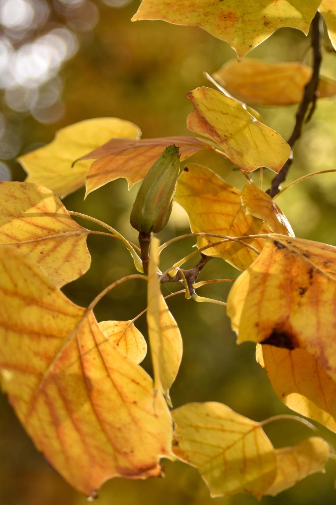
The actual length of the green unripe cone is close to 54 mm.
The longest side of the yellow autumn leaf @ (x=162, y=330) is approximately 85 mm.
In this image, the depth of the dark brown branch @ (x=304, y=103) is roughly 594 mm.
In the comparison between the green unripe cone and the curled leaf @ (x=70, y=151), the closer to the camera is the green unripe cone.
